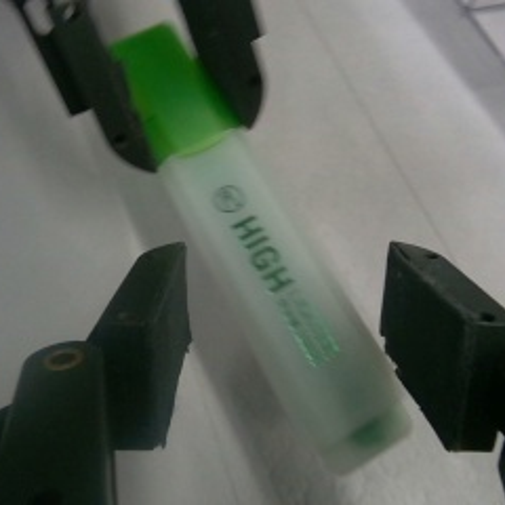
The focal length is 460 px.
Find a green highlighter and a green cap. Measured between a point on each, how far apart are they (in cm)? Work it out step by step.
Green highlighter: pixel (325, 365), depth ≈ 10.3 cm
Green cap: pixel (182, 108), depth ≈ 11.7 cm
Difference across the image ≈ 7.1 cm
Depth difference = 11.7 - 10.3 = 1.4 cm
Straight-line distance = √(difference across the image² + depth difference²) = √(7.1² + 1.4²) = 7.2 cm
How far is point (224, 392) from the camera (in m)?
0.129
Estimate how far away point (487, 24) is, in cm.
20.3
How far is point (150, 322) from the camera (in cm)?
6.9
